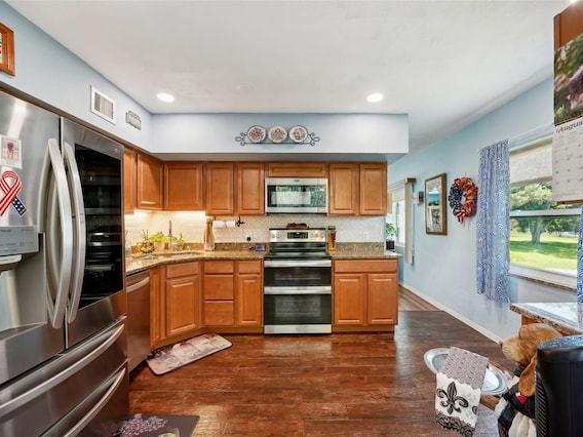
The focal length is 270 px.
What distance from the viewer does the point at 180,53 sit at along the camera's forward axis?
2.09m

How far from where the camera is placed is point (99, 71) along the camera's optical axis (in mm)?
2338

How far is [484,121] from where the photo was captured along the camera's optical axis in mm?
3260

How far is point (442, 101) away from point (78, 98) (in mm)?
3397

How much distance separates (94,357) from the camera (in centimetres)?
148

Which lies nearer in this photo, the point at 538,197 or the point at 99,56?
the point at 99,56

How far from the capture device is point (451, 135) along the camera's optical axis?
4030 mm

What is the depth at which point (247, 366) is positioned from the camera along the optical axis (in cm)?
254

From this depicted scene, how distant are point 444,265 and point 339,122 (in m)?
2.79

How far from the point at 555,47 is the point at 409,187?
15.2 feet

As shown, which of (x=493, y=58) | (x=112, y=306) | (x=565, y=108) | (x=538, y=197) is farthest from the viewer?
(x=538, y=197)

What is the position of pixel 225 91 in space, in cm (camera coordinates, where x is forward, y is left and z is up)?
(268, 65, 126)

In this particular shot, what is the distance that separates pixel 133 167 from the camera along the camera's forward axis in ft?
9.75

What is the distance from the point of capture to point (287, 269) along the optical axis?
3.18 meters

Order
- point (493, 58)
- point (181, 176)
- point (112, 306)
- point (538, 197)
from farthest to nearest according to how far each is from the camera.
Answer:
point (181, 176) → point (538, 197) → point (493, 58) → point (112, 306)

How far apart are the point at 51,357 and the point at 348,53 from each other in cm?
257

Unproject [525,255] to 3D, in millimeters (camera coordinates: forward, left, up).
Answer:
(2825, -2515, -402)

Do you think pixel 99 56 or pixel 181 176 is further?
pixel 181 176

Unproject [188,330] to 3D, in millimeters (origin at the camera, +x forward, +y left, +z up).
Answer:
(3053, 1155, -1264)

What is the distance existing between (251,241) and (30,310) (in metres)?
2.70

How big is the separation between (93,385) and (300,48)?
98.4 inches

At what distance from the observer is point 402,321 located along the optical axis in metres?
3.63

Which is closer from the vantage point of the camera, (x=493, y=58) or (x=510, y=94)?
(x=493, y=58)
